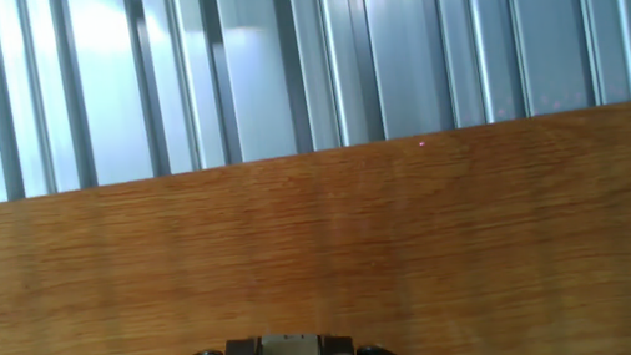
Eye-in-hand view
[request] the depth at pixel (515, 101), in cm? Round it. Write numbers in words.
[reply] thirty-one centimetres
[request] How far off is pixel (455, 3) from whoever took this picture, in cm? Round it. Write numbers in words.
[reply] thirty-one centimetres
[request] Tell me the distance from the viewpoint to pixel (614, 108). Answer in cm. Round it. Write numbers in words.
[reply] thirty-one centimetres
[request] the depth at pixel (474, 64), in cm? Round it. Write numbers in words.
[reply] thirty-one centimetres
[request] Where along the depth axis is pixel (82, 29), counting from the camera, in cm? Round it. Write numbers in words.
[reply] thirty centimetres
